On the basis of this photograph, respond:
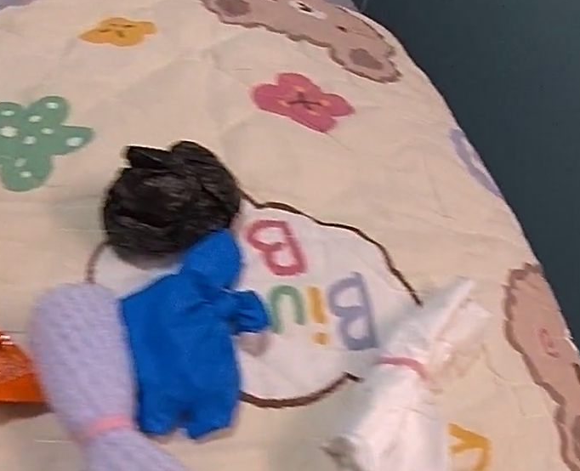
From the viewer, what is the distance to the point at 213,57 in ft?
1.47

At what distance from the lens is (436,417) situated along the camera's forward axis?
257 mm

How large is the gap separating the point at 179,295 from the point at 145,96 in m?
0.20

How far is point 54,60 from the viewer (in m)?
0.40

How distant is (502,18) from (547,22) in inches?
5.73

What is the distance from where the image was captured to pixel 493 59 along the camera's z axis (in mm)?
1033

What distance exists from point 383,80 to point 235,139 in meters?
0.20

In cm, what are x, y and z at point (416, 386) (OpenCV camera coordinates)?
(6.7, 7.6, 26.0)

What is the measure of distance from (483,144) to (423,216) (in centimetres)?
76.6

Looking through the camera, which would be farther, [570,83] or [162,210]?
[570,83]

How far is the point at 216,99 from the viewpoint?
411 mm

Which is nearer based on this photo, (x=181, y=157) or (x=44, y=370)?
(x=44, y=370)

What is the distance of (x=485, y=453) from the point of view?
267mm

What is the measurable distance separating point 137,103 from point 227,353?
0.753 ft

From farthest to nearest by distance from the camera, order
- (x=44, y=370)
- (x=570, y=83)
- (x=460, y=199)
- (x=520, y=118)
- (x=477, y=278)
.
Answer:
1. (x=520, y=118)
2. (x=570, y=83)
3. (x=460, y=199)
4. (x=477, y=278)
5. (x=44, y=370)

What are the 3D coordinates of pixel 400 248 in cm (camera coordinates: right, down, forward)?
(7.5, 0.7, 35.5)

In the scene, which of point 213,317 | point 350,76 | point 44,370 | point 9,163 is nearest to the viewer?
point 44,370

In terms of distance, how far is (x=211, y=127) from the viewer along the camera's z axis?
388mm

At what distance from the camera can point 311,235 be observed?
34.1 centimetres

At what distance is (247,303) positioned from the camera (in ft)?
0.90

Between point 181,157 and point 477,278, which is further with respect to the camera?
point 477,278

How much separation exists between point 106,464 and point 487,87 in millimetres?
1094

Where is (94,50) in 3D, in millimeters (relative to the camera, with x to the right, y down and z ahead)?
(-162, -170, 418)
